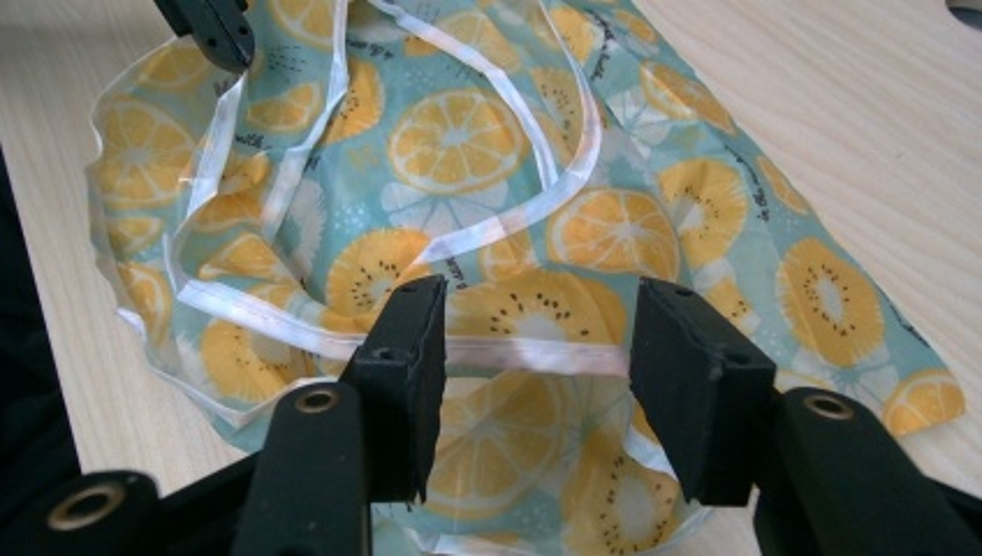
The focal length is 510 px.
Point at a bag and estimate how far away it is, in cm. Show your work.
Pixel: (492, 144)
Edge pixels: (107, 276), (867, 276)
Size in the image = 867 - 107 = 760 px
True size ≈ 28.0 cm
Distance from the camera = focal length * true size / size in the image = 510 * 28.0 / 760 = 18.8 cm
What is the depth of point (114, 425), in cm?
21.3
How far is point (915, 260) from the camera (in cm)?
22.1
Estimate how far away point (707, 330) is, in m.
0.079
